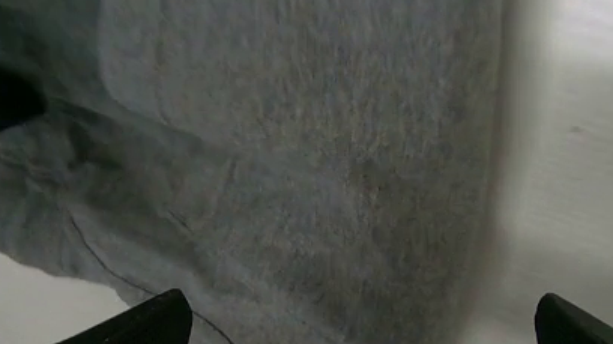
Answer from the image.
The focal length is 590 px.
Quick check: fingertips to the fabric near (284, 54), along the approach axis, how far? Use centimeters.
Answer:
7 centimeters along the approach axis.
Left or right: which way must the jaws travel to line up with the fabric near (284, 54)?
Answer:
Left.
